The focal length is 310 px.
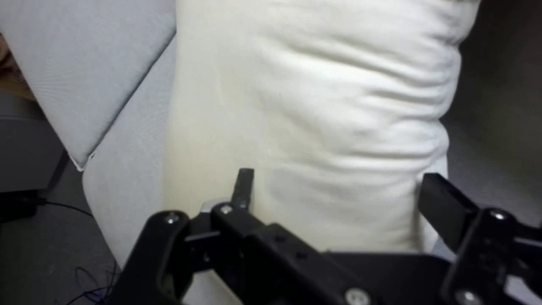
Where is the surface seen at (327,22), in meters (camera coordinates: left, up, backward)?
(-0.026, 0.062, -0.148)

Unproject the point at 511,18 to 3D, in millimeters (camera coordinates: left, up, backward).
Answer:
(-196, 110, -256)

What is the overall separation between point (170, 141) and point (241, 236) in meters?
0.16

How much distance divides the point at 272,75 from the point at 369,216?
0.299 feet

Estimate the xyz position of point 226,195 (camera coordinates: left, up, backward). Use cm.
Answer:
(3.0, -2.8, -19.9)

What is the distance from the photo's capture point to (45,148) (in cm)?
130.8

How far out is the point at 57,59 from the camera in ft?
1.97

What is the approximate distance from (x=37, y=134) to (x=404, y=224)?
148.3cm

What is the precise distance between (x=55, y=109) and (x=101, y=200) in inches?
8.98

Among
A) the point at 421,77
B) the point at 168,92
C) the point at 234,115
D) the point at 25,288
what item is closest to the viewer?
the point at 421,77

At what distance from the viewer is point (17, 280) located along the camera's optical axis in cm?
164.7

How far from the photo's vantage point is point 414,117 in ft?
0.51

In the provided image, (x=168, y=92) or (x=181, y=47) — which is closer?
(x=181, y=47)

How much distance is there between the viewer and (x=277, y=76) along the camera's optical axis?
0.543 ft

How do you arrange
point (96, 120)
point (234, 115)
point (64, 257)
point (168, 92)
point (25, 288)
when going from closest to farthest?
1. point (234, 115)
2. point (168, 92)
3. point (96, 120)
4. point (64, 257)
5. point (25, 288)

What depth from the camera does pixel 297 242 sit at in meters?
0.09

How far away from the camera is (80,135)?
561 mm

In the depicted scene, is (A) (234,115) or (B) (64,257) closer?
(A) (234,115)

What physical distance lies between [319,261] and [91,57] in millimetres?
605

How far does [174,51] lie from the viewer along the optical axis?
1.498 feet

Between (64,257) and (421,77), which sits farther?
(64,257)

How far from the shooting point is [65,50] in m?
0.59

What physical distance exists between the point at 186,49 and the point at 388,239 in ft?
0.57
